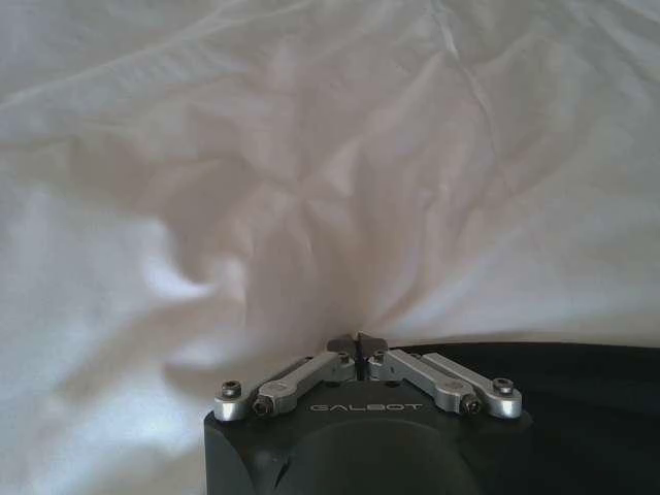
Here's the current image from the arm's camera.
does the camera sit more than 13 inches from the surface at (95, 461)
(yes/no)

no

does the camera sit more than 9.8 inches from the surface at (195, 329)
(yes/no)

no

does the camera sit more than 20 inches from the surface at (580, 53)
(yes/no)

yes

